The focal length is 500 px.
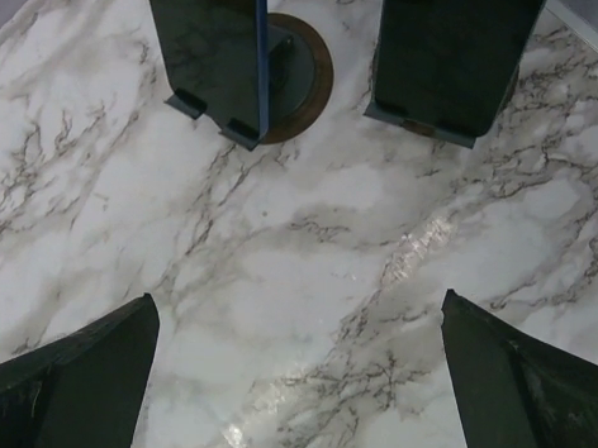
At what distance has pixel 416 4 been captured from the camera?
9.34 inches

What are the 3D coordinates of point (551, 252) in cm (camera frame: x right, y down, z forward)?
(15.7, 1.8, 30.1)

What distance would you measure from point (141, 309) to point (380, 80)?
0.661 ft

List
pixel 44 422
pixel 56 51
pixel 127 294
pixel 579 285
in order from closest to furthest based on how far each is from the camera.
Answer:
1. pixel 44 422
2. pixel 579 285
3. pixel 127 294
4. pixel 56 51

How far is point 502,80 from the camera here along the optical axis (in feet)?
0.816

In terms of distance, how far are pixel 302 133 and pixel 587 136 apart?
0.183 m

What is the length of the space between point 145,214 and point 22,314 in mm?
119

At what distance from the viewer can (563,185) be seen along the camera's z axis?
12.00 inches

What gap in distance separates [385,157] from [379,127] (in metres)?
0.021

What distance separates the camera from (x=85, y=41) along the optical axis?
0.391 meters

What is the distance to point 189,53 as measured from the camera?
0.926 feet

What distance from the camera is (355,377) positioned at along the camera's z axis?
1.028 ft

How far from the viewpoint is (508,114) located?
0.318 meters

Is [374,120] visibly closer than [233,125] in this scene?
No

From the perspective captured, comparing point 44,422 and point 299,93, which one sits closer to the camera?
point 44,422

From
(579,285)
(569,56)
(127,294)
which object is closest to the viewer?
(579,285)

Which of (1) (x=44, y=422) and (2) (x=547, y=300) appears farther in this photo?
(2) (x=547, y=300)

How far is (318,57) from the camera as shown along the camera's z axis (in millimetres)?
343

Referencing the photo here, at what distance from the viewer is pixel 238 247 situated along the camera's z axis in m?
0.342

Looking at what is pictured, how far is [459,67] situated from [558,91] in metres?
0.103

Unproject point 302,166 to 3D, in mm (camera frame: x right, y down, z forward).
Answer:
(2, -39, 341)

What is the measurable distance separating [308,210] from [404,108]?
3.60 inches

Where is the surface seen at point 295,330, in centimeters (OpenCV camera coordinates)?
(-0.2, 7.0, 32.5)
